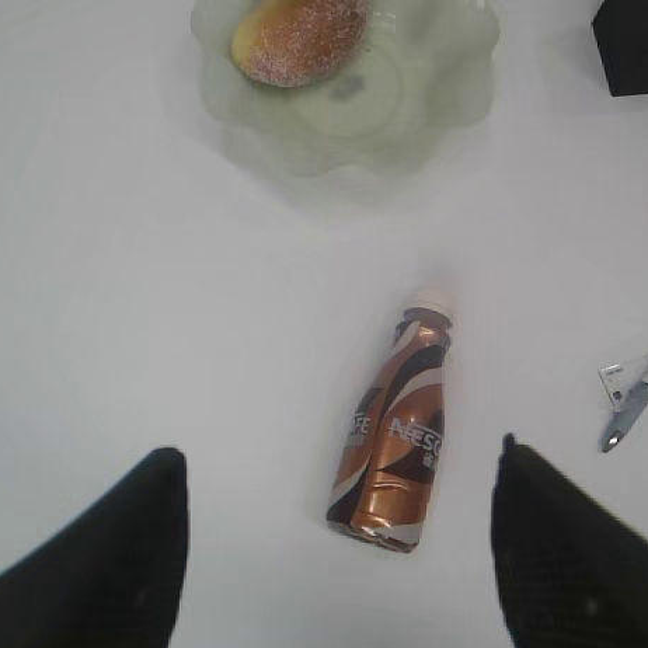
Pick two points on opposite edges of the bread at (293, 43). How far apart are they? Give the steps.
Physical size ≈ 9.5 cm
Edge pixels: (232, 43), (361, 43)
Size in the image = 361 - 232 = 129 px
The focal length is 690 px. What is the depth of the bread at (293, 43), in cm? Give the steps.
Distance = focal length × physical size / size in the image = 690 × 9.5 / 129 = 50.8 cm
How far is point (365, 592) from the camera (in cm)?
43.0
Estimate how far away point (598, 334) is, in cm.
48.7
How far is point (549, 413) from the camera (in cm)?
46.8
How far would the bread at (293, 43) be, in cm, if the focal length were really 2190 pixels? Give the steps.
Distance = focal length × physical size / size in the image = 2190 × 9.5 / 129 = 161.3 cm
